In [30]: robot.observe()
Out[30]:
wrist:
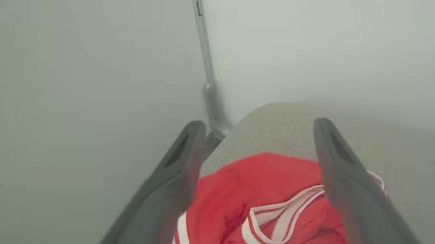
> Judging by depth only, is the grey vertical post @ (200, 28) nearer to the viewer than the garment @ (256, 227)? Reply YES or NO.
NO
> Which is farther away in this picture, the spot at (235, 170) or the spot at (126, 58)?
the spot at (126, 58)
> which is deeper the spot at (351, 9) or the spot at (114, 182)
the spot at (114, 182)
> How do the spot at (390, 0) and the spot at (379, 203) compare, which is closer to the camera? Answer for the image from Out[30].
the spot at (379, 203)
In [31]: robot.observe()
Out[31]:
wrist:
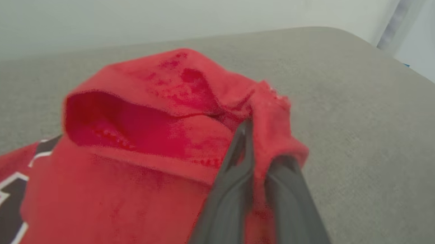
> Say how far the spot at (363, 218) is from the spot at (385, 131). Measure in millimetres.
138 mm
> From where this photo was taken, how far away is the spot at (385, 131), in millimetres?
304 mm
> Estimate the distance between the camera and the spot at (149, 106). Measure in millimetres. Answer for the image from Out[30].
657 mm
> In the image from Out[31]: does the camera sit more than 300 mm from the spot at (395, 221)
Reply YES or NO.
NO
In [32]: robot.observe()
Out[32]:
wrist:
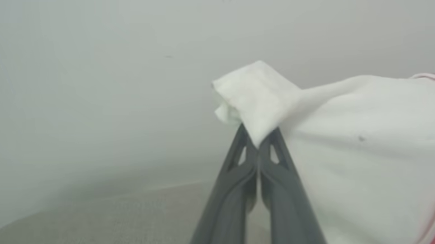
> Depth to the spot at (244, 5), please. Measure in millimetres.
418 mm
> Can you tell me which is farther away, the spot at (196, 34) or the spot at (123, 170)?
the spot at (123, 170)
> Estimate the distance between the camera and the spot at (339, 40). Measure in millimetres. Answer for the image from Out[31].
502 mm
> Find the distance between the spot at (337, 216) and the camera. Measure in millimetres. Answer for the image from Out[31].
217 mm
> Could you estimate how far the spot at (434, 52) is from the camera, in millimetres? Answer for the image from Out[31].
934 mm
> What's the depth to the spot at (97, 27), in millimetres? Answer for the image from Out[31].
530 mm
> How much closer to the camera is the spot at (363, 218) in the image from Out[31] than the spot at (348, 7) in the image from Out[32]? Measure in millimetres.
189 mm
